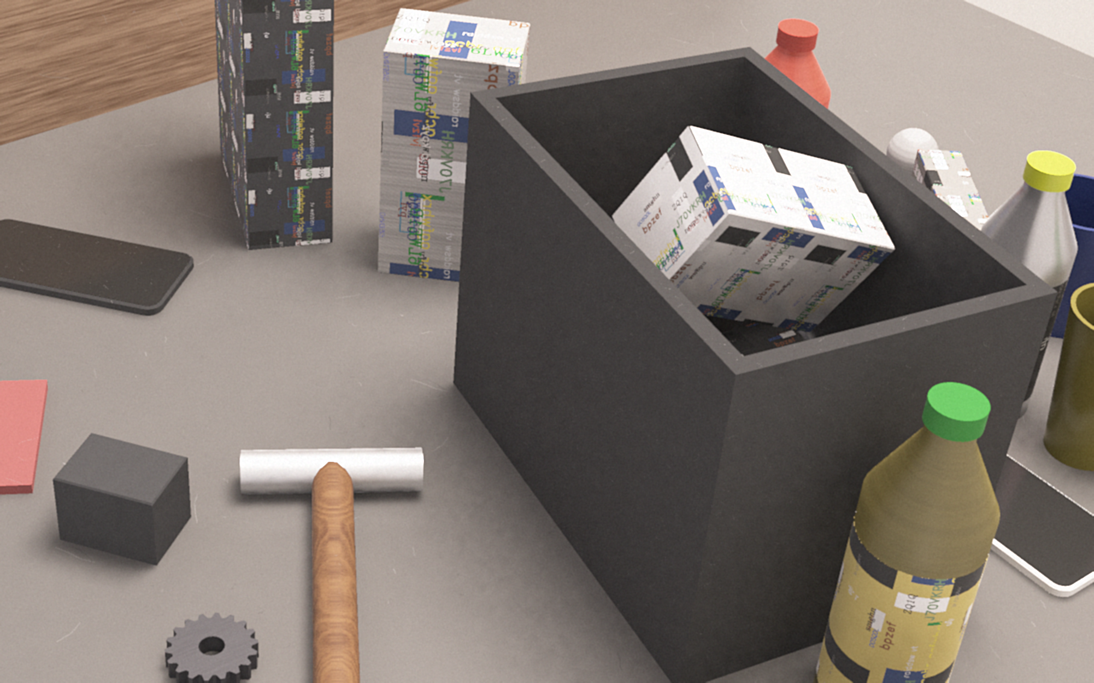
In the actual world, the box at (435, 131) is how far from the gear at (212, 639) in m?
0.408
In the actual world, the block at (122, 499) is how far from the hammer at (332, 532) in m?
0.120
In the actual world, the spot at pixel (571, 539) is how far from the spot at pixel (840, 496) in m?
0.189
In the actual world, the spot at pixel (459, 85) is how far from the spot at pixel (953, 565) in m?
0.496
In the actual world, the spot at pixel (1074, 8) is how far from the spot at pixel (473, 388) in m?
2.663
